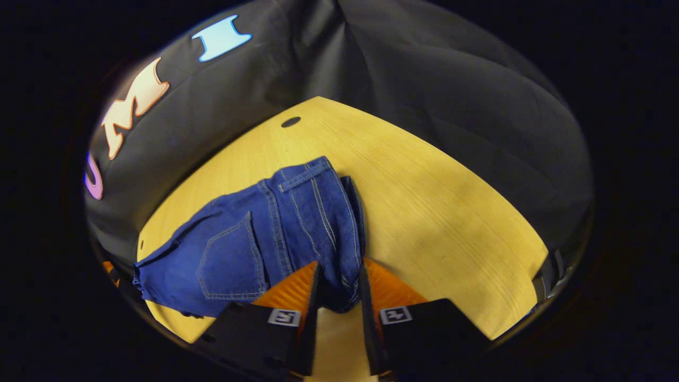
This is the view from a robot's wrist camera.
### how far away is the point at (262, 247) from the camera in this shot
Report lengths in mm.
approximately 174mm

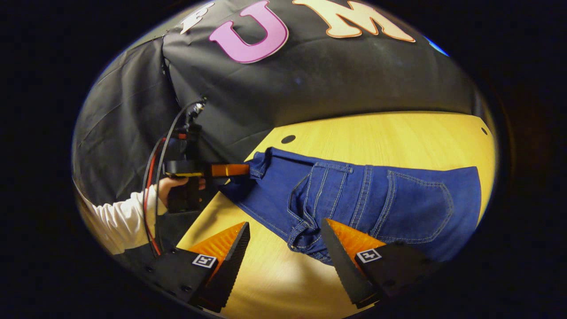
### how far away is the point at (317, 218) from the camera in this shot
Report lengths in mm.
approximately 198mm

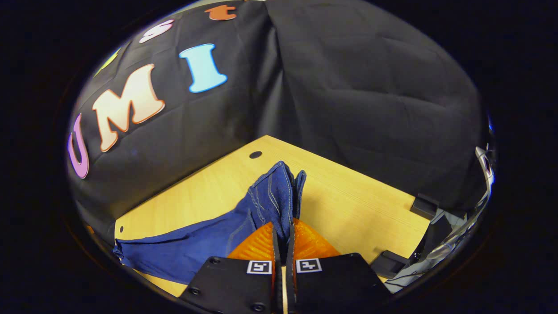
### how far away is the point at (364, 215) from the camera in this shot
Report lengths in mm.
approximately 243mm

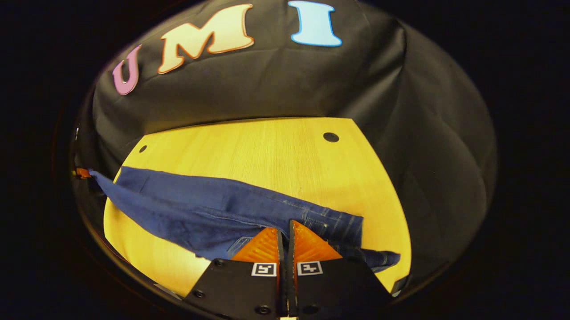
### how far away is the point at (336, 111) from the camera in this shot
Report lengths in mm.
approximately 571mm

